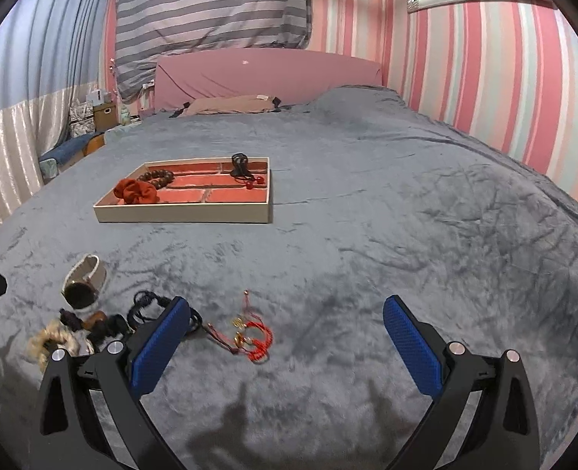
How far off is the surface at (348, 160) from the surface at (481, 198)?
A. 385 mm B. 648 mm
A. 385 mm
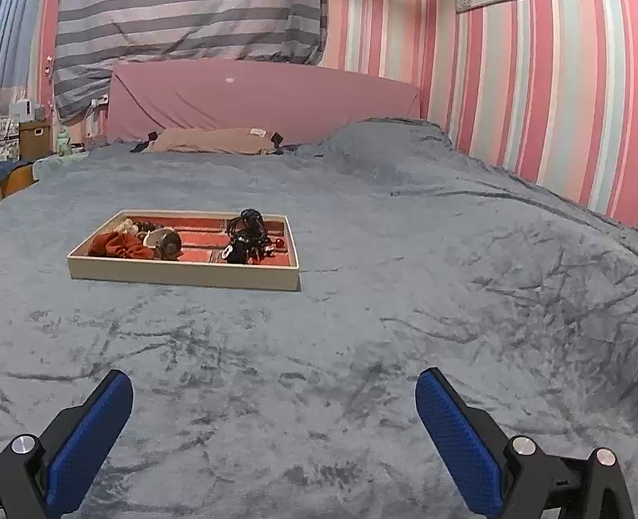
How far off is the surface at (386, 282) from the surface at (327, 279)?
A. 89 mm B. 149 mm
A. 89 mm
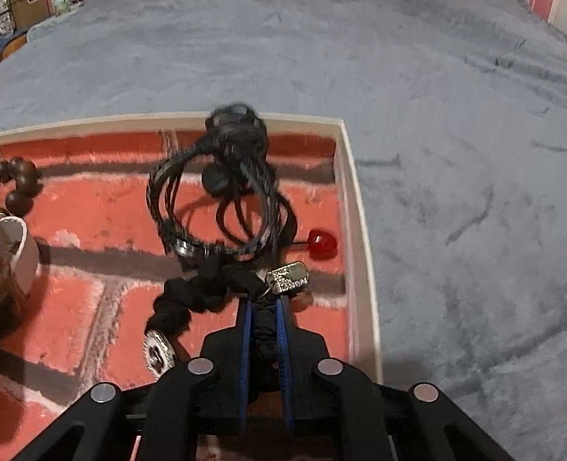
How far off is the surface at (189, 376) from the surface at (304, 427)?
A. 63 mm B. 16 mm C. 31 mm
C. 31 mm
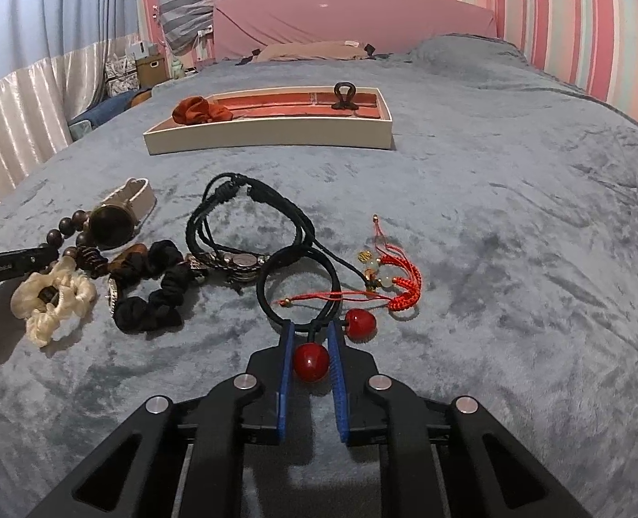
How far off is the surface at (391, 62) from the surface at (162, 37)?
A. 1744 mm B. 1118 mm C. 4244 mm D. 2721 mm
A. 1744 mm
